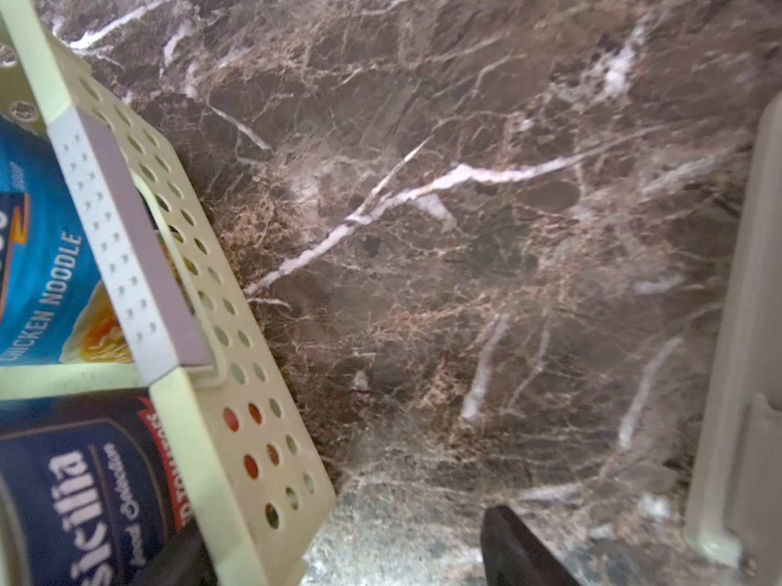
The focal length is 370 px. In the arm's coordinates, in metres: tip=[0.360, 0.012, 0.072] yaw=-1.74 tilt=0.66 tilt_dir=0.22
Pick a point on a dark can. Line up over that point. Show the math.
Dark can: pixel (84, 504)
Where the gripper would land: (391, 473)
Error right in the image ≈ -0.049 m
Error up in the image ≈ 0.011 m (measured in the arm's xy plane; from this camera angle, the point appears below the landing spot)
Image right, in the arm's axes = (cos(yaw), sin(yaw)) = (cos(-1.74), sin(-1.74)) = (-0.168, -0.986)
Image up, in the arm's axes = (-sin(yaw), cos(yaw)) = (0.986, -0.168)
Move = error right * image right + error up * image up = -0.049 * (-0.168, -0.986) + 0.011 * (0.986, -0.168) = (0.019, 0.046) m
New position = tip + move = (0.360, 0.012) + (0.019, 0.046) = (0.379, 0.058) m
Length of the move = sqrt(0.019^2 + 0.046^2) = 0.050 m
Lined up before moving (within 0.02 m)? 0.050 >= 0.02, so no
